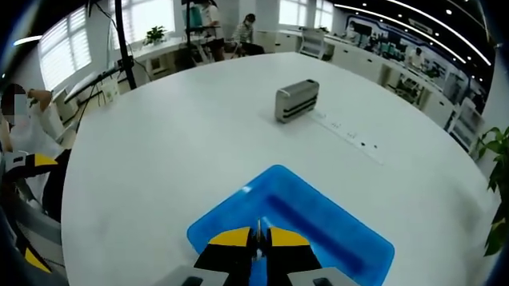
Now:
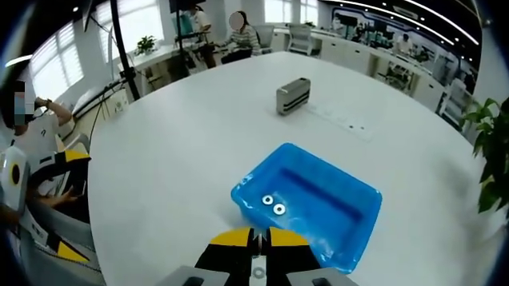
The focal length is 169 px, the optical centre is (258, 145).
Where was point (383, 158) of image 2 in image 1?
[396, 187]
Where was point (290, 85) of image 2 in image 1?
[294, 87]
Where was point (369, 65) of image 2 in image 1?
[380, 75]
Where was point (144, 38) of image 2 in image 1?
[154, 28]
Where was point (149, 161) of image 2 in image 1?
[123, 163]
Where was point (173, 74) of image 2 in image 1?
[179, 67]
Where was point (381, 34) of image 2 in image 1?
[394, 46]
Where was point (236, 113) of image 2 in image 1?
[227, 115]
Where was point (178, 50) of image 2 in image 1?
[185, 43]
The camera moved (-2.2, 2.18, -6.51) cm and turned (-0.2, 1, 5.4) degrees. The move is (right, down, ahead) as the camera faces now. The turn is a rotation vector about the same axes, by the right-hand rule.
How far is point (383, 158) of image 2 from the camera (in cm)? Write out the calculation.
In image 1: (396, 187)
Lens distortion: too large to triangulate
Depth by eye ≈ 28.6 cm
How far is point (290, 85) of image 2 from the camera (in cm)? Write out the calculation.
In image 1: (294, 87)
Lens distortion: small
Corrected for the turn = (294, 87) rotated by (0.2, -1, -5.4) degrees = (285, 84)
Parallax in x = 285 − 290 = -5 px, too small to triangulate
Depth by eye ≈ 37.5 cm
